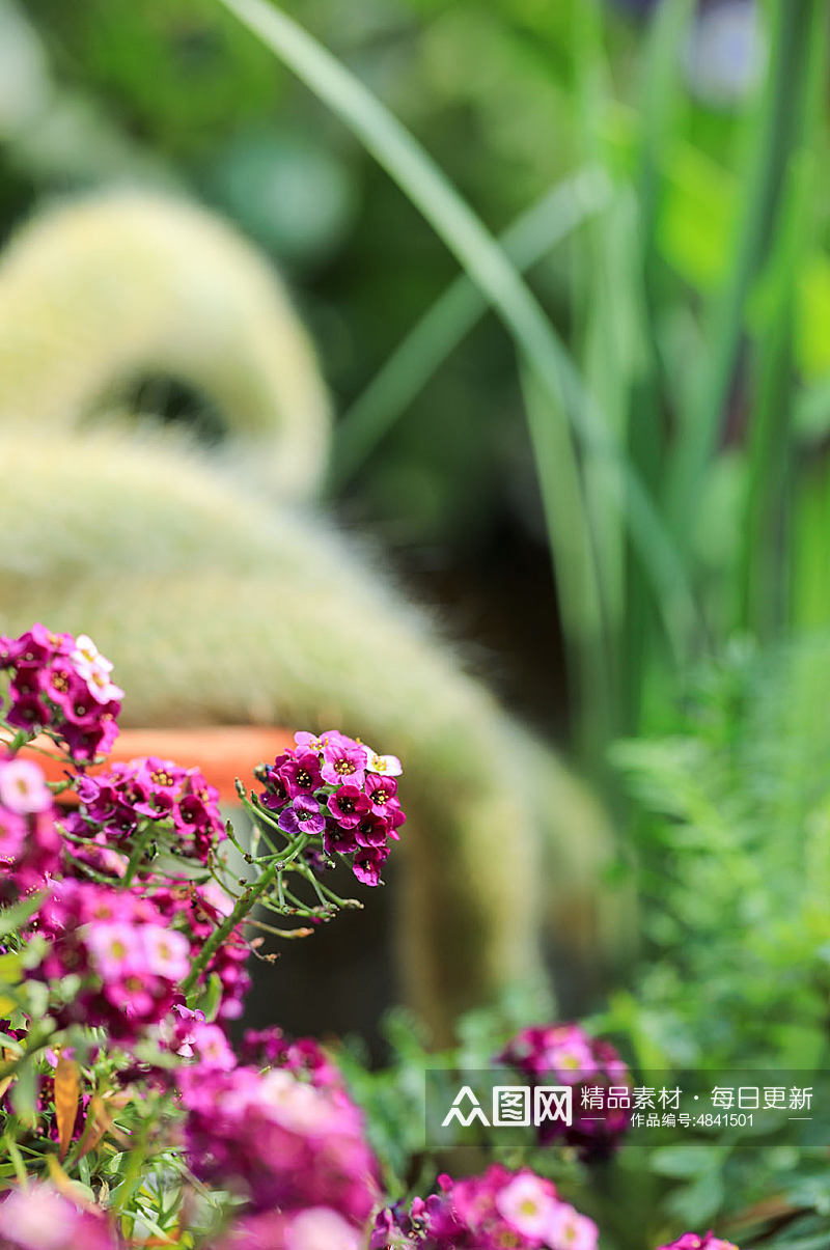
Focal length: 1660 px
**What's the camera depth reading for the pink flower cluster seen at <280, 1141>?**
181 mm.

**Depth of the spot at pixel <367, 785> from the viewer?**
213 mm.

**How much distance separates the camera from the spot at pixel <321, 826>?**
210 mm.

**Could you estimate how far the spot at pixel <170, 815> is from the camera?**
216 mm.

**The spot at pixel <15, 784> — depth?**
189 mm.

